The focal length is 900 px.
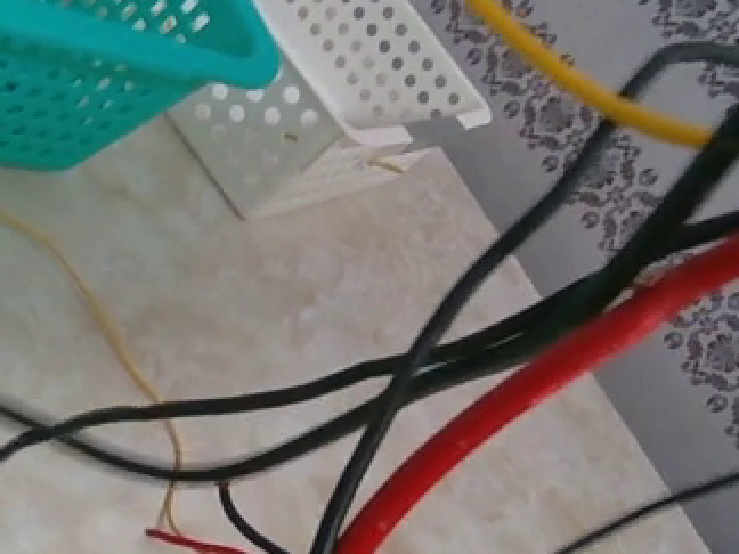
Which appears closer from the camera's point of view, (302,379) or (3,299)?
(3,299)

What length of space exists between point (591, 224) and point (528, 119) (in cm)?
10.6

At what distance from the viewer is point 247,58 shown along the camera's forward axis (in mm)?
365

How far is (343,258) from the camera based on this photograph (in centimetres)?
53.7

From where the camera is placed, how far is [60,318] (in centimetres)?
34.7

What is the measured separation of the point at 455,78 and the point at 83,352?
35.8 centimetres

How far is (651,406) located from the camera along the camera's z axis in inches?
29.82

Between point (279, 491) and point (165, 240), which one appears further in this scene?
point (165, 240)

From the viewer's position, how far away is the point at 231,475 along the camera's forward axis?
0.362 metres

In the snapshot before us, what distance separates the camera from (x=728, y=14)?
2.358 ft

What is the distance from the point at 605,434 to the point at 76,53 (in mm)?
491

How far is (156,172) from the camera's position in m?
0.453

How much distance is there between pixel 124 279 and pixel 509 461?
26.4 cm

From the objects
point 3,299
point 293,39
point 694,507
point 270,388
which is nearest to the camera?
point 3,299

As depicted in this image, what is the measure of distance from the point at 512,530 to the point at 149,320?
0.236 metres

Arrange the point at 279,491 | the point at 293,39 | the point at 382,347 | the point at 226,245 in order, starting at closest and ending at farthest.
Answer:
the point at 279,491 → the point at 226,245 → the point at 382,347 → the point at 293,39

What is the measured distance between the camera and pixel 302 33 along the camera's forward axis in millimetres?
656

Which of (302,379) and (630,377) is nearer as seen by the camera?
(302,379)

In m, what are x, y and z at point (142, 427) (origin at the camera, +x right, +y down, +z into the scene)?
(-0.089, 0.059, 0.343)

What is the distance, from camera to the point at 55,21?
27.4 cm

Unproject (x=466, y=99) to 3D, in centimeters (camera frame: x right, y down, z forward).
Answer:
(6.2, -11.6, 61.7)

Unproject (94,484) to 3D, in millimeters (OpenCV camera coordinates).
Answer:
(-99, 74, 310)

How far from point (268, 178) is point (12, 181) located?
13.6 cm
